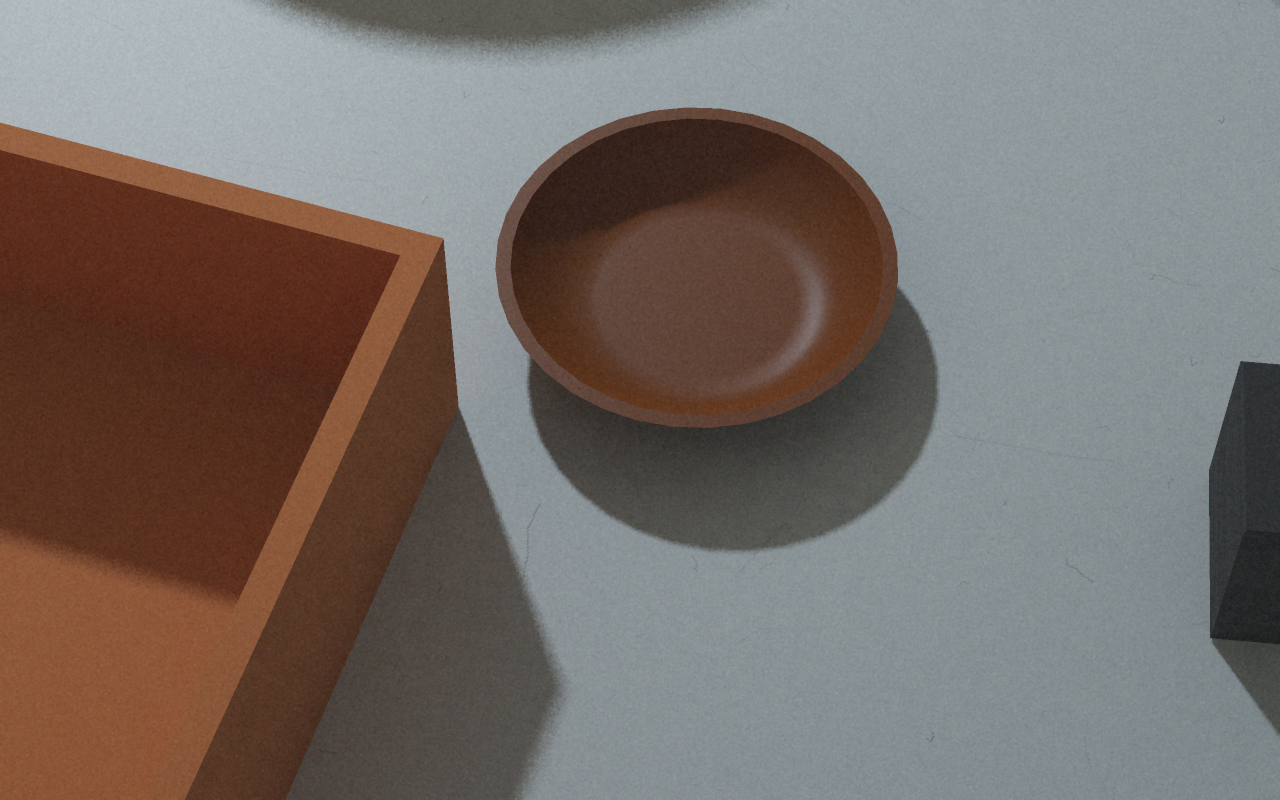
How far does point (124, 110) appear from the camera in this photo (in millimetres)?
622

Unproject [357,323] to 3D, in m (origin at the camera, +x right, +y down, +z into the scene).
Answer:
(-0.053, -0.014, 0.555)

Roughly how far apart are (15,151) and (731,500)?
0.150m

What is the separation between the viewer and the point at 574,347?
22.80 inches

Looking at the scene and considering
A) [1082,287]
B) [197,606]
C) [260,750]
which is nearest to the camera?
[260,750]

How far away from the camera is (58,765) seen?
530mm

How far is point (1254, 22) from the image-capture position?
2.087 ft

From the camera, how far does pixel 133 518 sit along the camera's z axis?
22.05 inches

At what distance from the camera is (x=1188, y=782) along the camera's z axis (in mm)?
531

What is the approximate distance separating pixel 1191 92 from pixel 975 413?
9.7 centimetres

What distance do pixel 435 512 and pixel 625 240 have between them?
73 millimetres

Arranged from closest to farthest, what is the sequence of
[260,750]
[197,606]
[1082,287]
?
[260,750], [197,606], [1082,287]

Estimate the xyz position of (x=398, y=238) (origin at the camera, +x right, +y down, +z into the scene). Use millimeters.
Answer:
(-44, -29, 535)

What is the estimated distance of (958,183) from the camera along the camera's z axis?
0.611m

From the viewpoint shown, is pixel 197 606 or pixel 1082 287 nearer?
pixel 197 606

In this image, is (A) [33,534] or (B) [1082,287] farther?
(B) [1082,287]

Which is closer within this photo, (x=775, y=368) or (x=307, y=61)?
(x=775, y=368)

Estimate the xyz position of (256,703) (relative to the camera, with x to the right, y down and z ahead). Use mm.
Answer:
(-65, 51, 495)

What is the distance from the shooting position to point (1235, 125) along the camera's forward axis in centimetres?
62.0

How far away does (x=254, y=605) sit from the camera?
49.0 centimetres

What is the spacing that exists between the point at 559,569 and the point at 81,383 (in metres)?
0.103

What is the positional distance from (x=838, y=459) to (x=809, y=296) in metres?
0.037

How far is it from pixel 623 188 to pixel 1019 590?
119 mm
